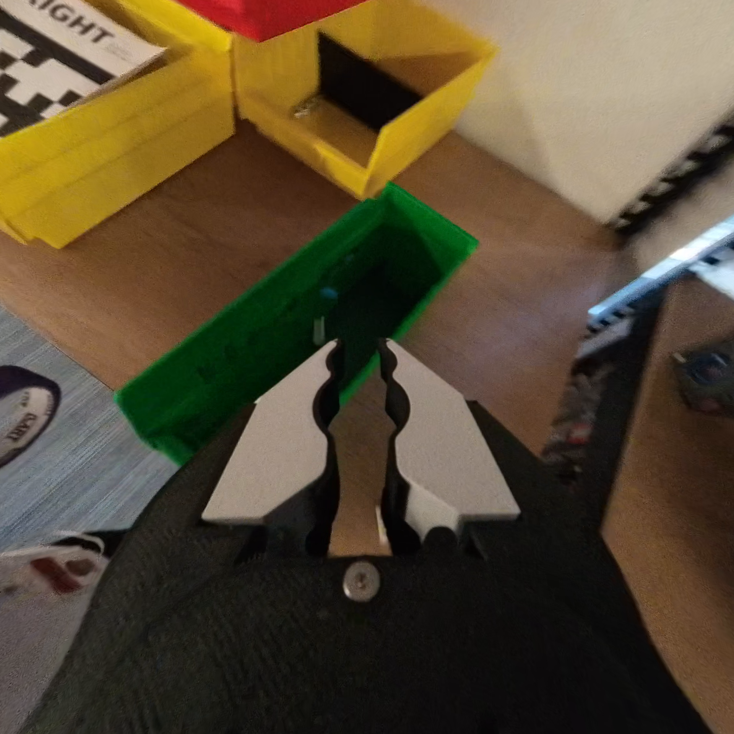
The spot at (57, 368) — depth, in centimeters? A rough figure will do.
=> 135cm
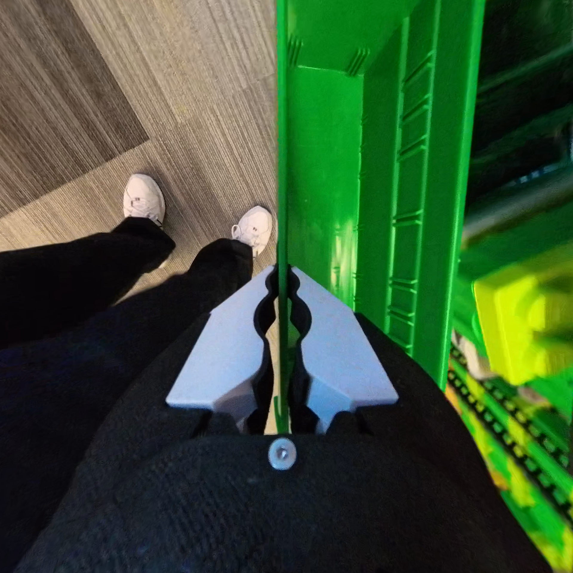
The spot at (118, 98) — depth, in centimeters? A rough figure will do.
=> 66cm
